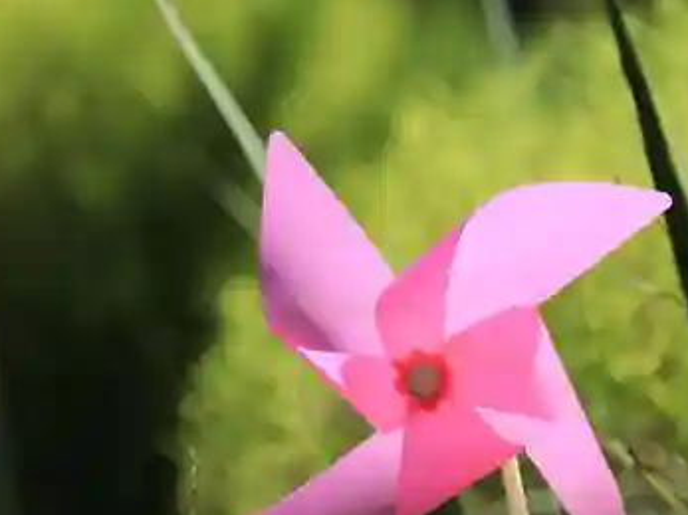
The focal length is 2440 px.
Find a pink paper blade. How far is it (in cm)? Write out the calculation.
Pixel: (528, 246)
Endpoints: (383, 300), (661, 193)
Apparent span = √((661 − 383)² + (300 − 193)²) = 298 px
Real span ≈ 11.4 cm
Distance = focal length × real span / apparent span = 2440 × 11.4 / 298 = 93.3 cm
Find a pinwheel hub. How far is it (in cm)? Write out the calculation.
Pixel: (423, 379)
Endpoints: (415, 353), (431, 409)
Apparent span = √((431 − 415)² + (409 − 353)²) = 58 px
Real span ≈ 2.2 cm
Distance = focal length × real span / apparent span = 2440 × 2.2 / 58 = 92.6 cm
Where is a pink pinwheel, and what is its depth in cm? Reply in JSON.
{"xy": [441, 355], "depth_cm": 90.9}
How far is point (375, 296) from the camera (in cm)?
92.2
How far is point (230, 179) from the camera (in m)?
1.093
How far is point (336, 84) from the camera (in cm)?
109.5
